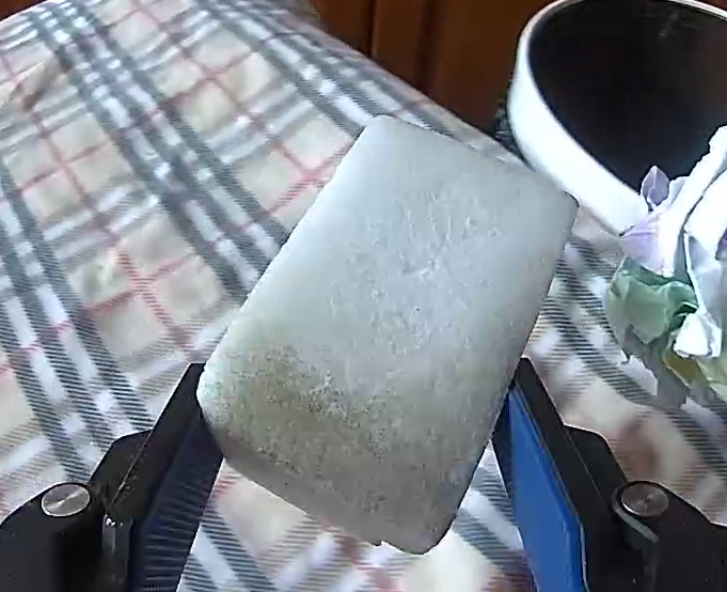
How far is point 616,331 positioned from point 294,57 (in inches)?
7.73

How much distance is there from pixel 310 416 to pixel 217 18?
0.259 meters

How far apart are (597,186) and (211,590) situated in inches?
7.61

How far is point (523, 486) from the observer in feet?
0.322

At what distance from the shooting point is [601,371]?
20.8 centimetres

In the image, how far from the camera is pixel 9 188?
240mm

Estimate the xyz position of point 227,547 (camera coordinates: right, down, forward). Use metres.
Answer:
(-0.036, 0.070, 0.170)

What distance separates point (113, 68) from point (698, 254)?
0.875ft

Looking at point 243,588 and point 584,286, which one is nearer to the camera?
point 243,588

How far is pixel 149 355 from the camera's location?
203 millimetres

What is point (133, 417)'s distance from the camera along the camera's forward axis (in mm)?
190

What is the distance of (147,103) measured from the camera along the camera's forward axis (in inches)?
10.73

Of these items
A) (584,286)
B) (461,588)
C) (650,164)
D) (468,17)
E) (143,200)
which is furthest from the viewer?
(468,17)

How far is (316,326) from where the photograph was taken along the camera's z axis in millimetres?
111

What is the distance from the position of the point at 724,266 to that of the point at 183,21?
10.91 inches

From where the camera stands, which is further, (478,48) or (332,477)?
(478,48)

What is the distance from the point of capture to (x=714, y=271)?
12.0 cm

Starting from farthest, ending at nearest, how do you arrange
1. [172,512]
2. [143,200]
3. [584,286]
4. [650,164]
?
1. [650,164]
2. [143,200]
3. [584,286]
4. [172,512]

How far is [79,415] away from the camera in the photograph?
0.188 m

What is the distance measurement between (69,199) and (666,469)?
0.770 feet

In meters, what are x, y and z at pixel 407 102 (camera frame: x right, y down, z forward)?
(0.018, -0.080, 0.266)

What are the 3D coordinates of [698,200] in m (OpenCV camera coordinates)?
(0.071, -0.018, 0.125)

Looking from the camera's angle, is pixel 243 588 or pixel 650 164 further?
pixel 650 164
